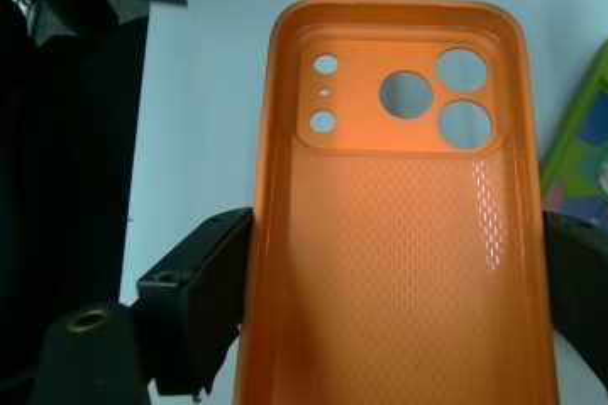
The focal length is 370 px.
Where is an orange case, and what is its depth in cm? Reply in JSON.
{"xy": [398, 314], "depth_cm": 8.7}
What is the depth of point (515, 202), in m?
0.092
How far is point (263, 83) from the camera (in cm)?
19.6
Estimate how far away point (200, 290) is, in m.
0.064
